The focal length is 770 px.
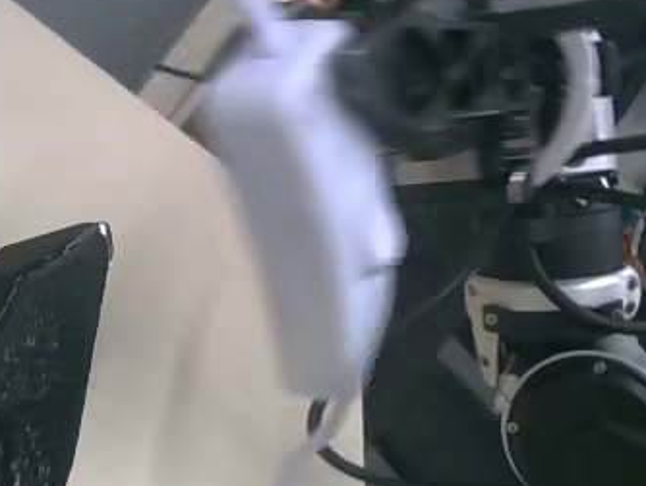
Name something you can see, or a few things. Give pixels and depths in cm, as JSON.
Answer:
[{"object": "switch", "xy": [304, 202], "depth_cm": 9.7}]

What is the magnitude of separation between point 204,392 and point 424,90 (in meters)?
0.356

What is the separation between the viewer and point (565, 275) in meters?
0.292

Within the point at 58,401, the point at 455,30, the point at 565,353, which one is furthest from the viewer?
the point at 565,353

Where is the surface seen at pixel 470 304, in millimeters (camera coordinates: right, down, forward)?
(59, 24, 311)

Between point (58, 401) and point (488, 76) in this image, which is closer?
point (58, 401)

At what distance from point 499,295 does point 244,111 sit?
226 millimetres

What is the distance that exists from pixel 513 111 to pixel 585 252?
14.1cm

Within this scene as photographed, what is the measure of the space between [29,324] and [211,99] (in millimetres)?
35

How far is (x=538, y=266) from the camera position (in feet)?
0.932

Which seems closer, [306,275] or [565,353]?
[306,275]

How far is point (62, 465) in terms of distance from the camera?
3.28 inches

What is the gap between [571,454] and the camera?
0.284m

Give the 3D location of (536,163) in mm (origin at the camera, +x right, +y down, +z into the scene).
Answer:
(56, -21, 199)

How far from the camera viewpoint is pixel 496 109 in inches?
5.94

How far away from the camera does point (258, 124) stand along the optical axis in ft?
0.303

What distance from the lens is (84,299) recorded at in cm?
9.2

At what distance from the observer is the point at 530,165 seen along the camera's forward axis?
0.198 meters
